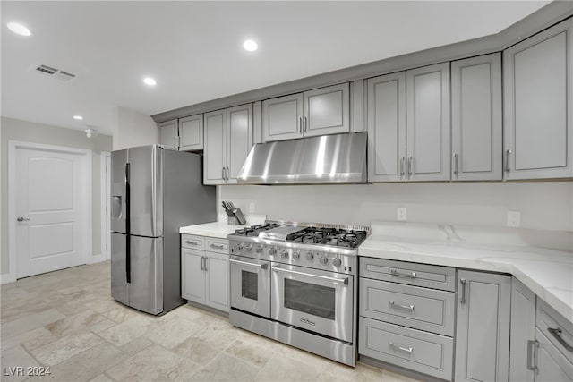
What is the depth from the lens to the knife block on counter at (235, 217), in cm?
319.3
